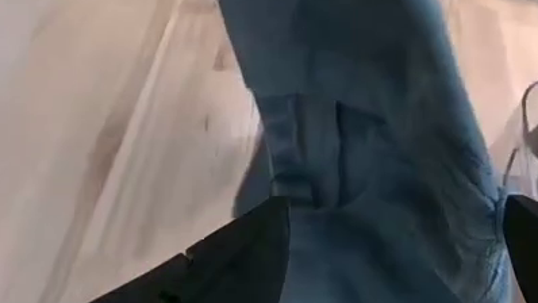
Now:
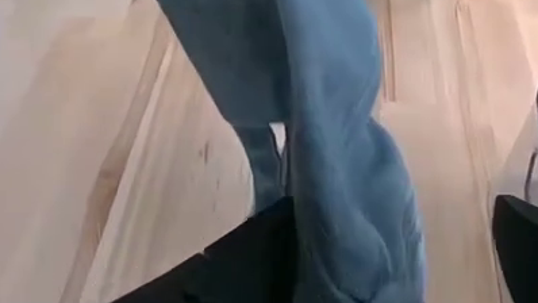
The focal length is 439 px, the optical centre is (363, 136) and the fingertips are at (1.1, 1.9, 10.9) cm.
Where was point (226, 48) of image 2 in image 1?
[270, 29]
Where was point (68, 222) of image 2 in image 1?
[68, 177]
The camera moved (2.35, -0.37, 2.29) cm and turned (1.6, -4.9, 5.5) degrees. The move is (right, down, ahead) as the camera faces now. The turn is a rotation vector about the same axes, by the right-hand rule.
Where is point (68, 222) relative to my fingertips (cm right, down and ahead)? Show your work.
Same point in image 1: (68, 177)
Lens distortion: small
With the camera's turn undone = (68, 177) rotated by (-1.6, 4.9, -5.5) degrees = (124, 212)
Parallax in x = 124 - 68 = 56 px
Pixels from centre = 124 - 363 = -239 px
Depth = (focal length * move right - pixels from centre * move ahead) / parallax = (439 * 2.35 - (-239) * 2.29) / 56 = (1031.65 - (-547.31)) / 56 = 1578.96 / 56 = 28.2 cm
Right of the camera: about -19.2 cm
Down from the camera: about 5.6 cm
From the fingertips = (right, down, depth) - fingertips = (-19.2, 5.6, 28.2) - (1.1, 1.9, 10.9) = (-20.3, 3.7, 17.3) cm
If I closed now, would that point be between the fingertips? no
